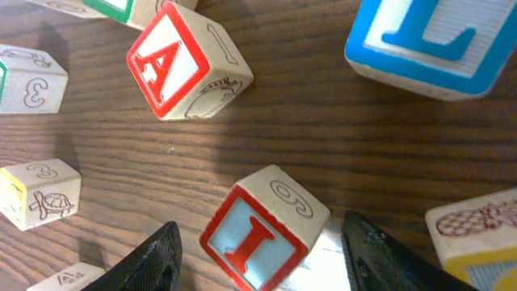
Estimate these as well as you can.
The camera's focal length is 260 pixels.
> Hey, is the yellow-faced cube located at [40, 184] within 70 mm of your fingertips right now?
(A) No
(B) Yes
(A)
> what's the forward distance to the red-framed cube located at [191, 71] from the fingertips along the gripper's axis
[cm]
1.4 cm
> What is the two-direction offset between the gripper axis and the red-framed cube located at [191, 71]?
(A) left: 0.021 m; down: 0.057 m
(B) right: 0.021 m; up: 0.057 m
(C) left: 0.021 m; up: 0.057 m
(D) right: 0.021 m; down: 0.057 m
(C)
